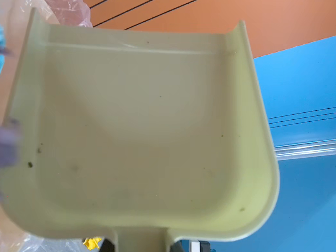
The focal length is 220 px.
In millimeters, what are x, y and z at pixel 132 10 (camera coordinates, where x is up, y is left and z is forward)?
(224, 74, 437)

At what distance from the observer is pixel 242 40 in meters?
0.122

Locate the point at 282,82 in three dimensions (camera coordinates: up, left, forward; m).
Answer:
(0.120, -0.325, 0.677)

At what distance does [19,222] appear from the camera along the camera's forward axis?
0.073 metres

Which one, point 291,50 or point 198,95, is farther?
point 291,50

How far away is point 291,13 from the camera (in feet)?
1.543

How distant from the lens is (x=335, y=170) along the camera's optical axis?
986 millimetres

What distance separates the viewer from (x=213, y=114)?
115mm

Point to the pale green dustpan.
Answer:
(140, 132)

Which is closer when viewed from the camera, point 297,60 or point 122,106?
point 122,106

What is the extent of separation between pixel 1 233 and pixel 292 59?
2.207 feet

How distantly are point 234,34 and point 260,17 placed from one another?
0.407 metres

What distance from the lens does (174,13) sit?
1.485 ft

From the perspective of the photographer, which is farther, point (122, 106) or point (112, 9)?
point (112, 9)

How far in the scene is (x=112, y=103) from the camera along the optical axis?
0.355 ft

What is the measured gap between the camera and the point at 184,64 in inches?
4.79

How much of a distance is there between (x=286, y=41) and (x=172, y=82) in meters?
0.514
